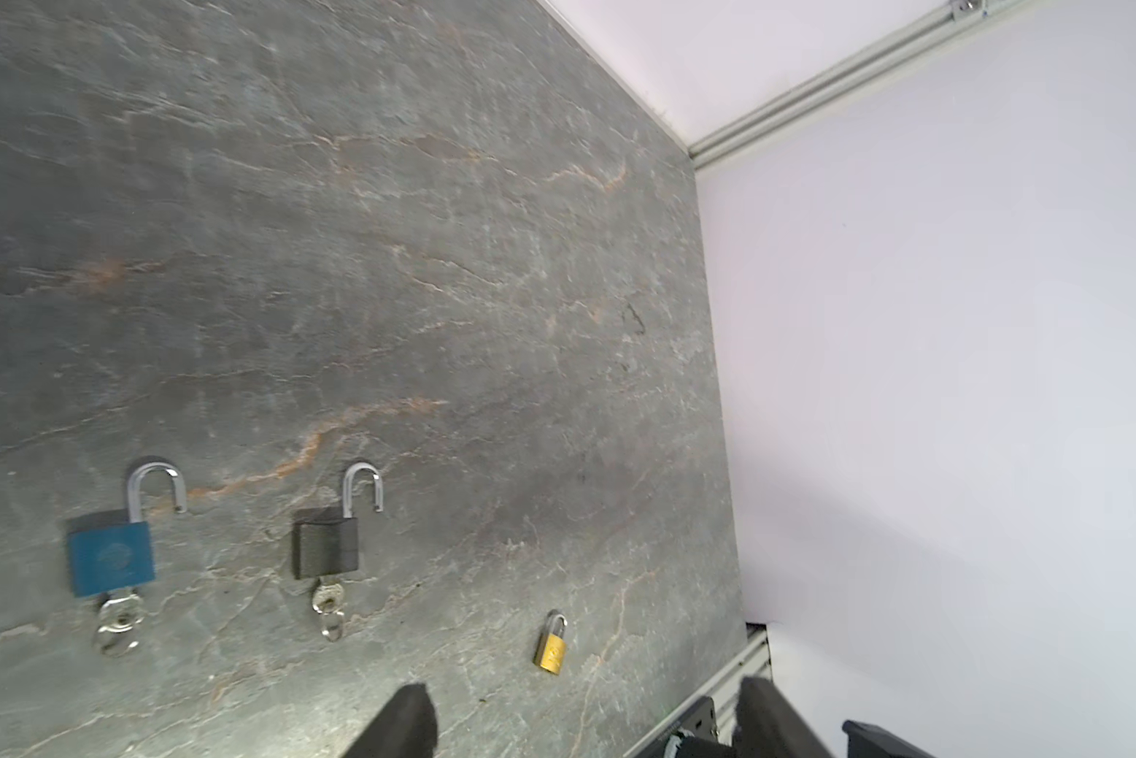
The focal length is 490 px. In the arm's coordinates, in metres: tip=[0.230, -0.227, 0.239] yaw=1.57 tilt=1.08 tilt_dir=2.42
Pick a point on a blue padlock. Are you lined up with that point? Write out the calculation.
Blue padlock: pixel (112, 557)
Where the gripper would land if it went straight down: (194, 636)
Error right in the picture ≈ -0.036 m
Error up in the picture ≈ 0.032 m
Picture right, in the arm's axes = (cos(yaw), sin(yaw)) = (cos(1.57), sin(1.57)) = (0.001, 1.000)
Picture up, in the arm's axes = (-sin(yaw), cos(yaw)) = (-1.000, 0.001)
Move = error right × picture right + error up × picture up = -0.036 × (0.001, 1.000) + 0.032 × (-1.000, 0.001) = (-0.032, -0.036) m
Target = tip + move = (0.230, -0.227) + (-0.032, -0.036) = (0.198, -0.263) m
Distance to move = √((-0.032)² + (-0.036)²) = 0.048 m
Lined up (within 0.02 m)? 0.048 ≥ 0.02, so no
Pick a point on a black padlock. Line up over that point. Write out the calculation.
Black padlock: pixel (325, 548)
Where the gripper would land if it went straight down: (194, 636)
Error right in the picture ≈ 0.049 m
Error up in the picture ≈ 0.038 m
Picture right, in the arm's axes = (cos(yaw), sin(yaw)) = (cos(1.57), sin(1.57)) = (0.001, 1.000)
Picture up, in the arm's axes = (-sin(yaw), cos(yaw)) = (-1.000, 0.001)
Move = error right × picture right + error up × picture up = 0.049 × (0.001, 1.000) + 0.038 × (-1.000, 0.001) = (-0.038, 0.049) m
Target = tip + move = (0.230, -0.227) + (-0.038, 0.049) = (0.192, -0.178) m
Distance to move = √((-0.038)² + 0.049²) = 0.062 m
Lined up to begin with (within 0.02 m)? 0.062 ≥ 0.02, so no
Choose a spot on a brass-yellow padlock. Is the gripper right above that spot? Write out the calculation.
Brass-yellow padlock: pixel (551, 651)
Where the gripper would land if it went straight down: (194, 636)
Error right in the picture ≈ 0.238 m
Error up in the picture ≈ -0.031 m
Picture right, in the arm's axes = (cos(yaw), sin(yaw)) = (cos(1.57), sin(1.57)) = (0.001, 1.000)
Picture up, in the arm's axes = (-sin(yaw), cos(yaw)) = (-1.000, 0.001)
Move = error right × picture right + error up × picture up = 0.238 × (0.001, 1.000) + (-0.031) × (-1.000, 0.001) = (0.031, 0.238) m
Target = tip + move = (0.230, -0.227) + (0.031, 0.238) = (0.261, 0.011) m
Distance to move = √(0.031² + 0.238²) = 0.240 m
Lined up (within 0.02 m)? 0.240 ≥ 0.02, so no
